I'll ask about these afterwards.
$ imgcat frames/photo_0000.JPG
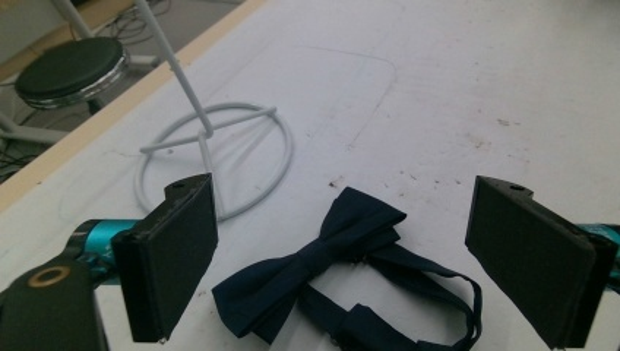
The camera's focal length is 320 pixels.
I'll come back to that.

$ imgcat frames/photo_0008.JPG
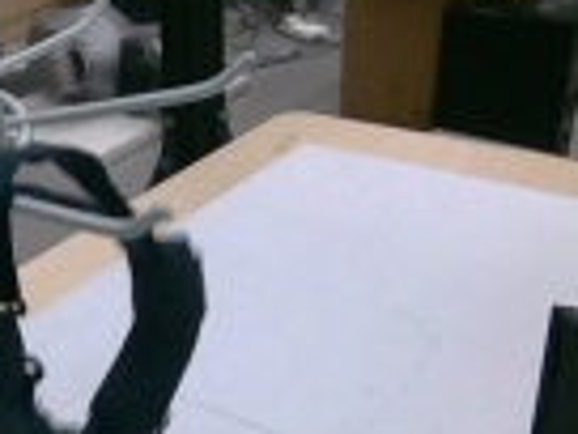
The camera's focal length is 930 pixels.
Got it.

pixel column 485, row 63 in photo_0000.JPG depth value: 301 mm
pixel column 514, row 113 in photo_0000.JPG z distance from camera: 256 mm
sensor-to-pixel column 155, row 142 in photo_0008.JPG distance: 2427 mm
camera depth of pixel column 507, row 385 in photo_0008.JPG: 478 mm
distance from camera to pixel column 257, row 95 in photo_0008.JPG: 2838 mm
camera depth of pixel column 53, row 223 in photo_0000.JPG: 254 mm
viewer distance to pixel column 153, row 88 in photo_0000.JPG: 376 mm
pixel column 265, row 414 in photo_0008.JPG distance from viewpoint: 448 mm
